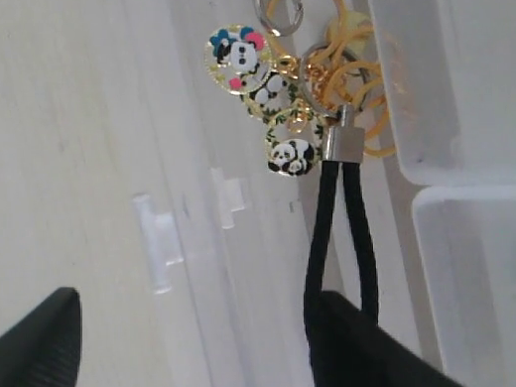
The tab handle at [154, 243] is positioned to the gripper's left.
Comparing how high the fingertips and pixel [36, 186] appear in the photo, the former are lower.
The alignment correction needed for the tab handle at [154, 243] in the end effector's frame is 2.5 centimeters to the left and 3.8 centimeters down.
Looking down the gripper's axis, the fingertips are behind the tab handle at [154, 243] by 12.1 centimeters.
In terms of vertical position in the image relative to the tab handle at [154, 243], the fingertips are further down.
